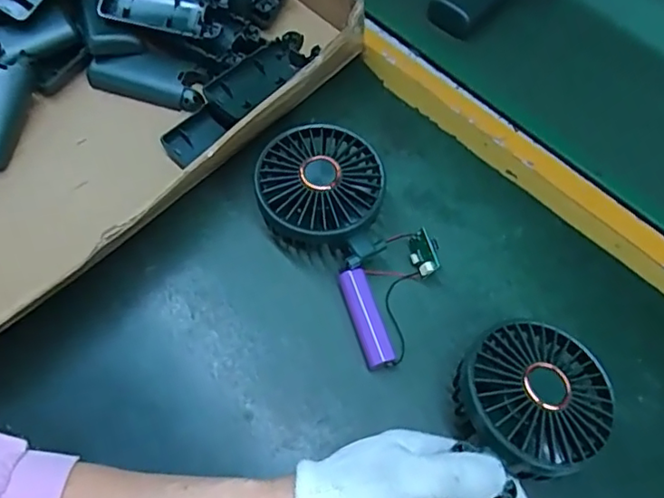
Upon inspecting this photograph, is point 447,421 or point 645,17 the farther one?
point 645,17

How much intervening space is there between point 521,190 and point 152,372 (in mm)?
296

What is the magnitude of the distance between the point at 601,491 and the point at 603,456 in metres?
0.020

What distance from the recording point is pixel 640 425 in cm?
36.0

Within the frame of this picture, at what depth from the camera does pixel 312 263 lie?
400 millimetres

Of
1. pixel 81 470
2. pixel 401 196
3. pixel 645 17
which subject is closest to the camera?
pixel 81 470

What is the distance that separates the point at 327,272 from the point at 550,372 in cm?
15.7

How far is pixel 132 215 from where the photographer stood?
0.351 m

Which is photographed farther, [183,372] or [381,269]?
[381,269]

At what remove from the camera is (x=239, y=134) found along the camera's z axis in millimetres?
389

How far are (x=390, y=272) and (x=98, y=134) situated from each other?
0.809ft

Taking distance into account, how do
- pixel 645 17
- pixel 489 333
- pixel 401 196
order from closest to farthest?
1. pixel 489 333
2. pixel 401 196
3. pixel 645 17

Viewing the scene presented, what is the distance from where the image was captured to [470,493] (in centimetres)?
27.9

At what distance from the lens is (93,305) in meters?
0.375

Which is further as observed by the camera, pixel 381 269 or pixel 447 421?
pixel 381 269

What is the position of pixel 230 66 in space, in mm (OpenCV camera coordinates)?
(-78, -141, 435)

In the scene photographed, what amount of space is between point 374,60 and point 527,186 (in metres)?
0.164

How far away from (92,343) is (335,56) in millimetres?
268

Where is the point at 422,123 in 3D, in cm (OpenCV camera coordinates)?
(7.2, -10.0, 45.4)

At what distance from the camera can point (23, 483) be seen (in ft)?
0.931

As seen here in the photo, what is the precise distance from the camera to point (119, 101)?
44.9cm

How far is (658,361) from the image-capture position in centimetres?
38.1

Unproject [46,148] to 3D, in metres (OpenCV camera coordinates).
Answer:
(-0.215, -0.076, 0.423)
